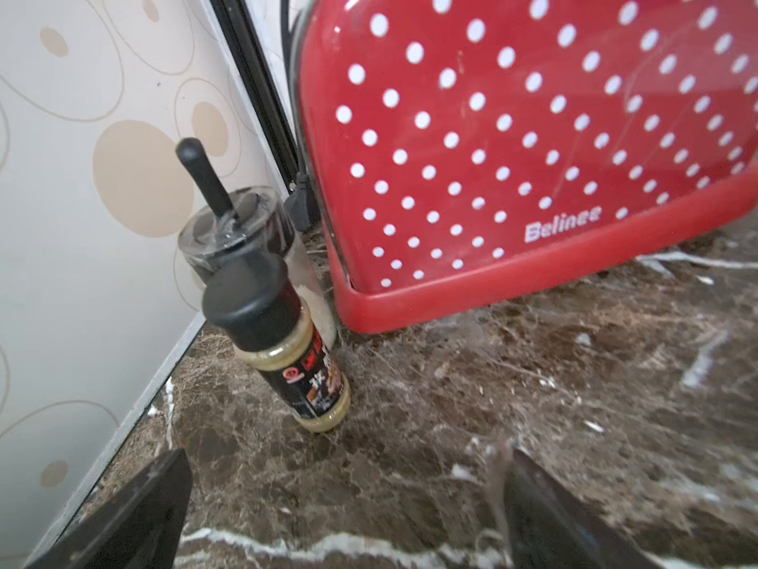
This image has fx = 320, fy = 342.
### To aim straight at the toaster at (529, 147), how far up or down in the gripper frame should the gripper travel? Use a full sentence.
According to the wrist camera, the toaster at (529, 147) sits relative to the claw's center line at 7.4 centimeters up.

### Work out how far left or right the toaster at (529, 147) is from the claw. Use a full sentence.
The arm's lateral step to align the jaws with the toaster at (529, 147) is 9.0 centimeters to the right.

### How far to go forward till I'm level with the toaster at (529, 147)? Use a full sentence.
Ignoring sideways offset, the toaster at (529, 147) is ahead of the fingertips along the tool axis by 10.1 centimeters.

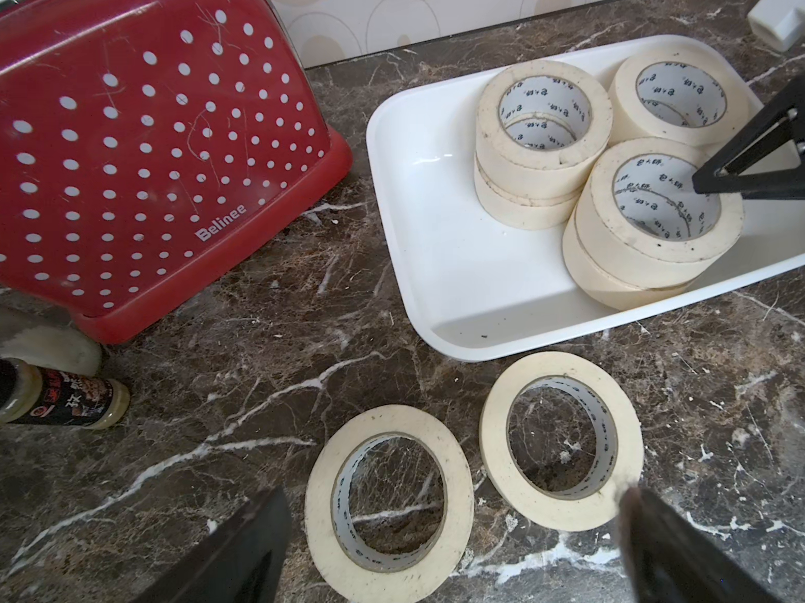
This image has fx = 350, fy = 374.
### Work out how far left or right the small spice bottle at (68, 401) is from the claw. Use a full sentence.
The arm's lateral step to align the jaws with the small spice bottle at (68, 401) is 27.9 centimeters to the left.

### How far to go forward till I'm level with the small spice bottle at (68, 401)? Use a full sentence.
Ignoring sideways offset, the small spice bottle at (68, 401) is ahead of the fingertips along the tool axis by 13.3 centimeters.

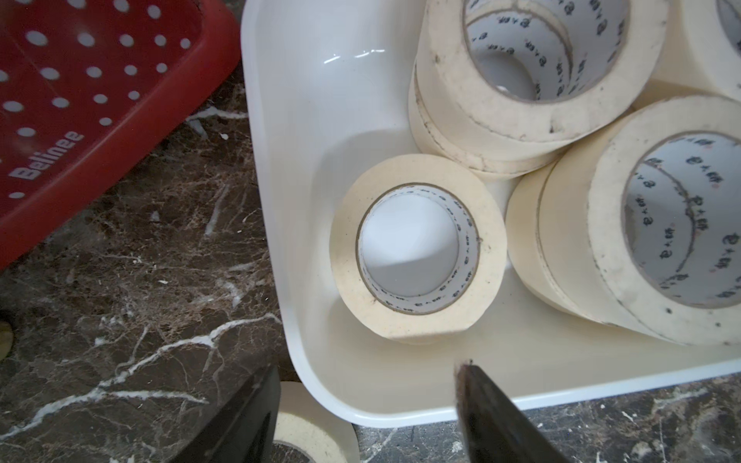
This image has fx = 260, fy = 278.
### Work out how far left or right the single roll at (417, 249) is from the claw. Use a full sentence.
The arm's lateral step to align the jaws with the single roll at (417, 249) is 3.9 centimeters to the right.

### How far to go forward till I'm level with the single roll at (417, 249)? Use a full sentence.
Ignoring sideways offset, the single roll at (417, 249) is ahead of the fingertips along the tool axis by 11.6 centimeters.

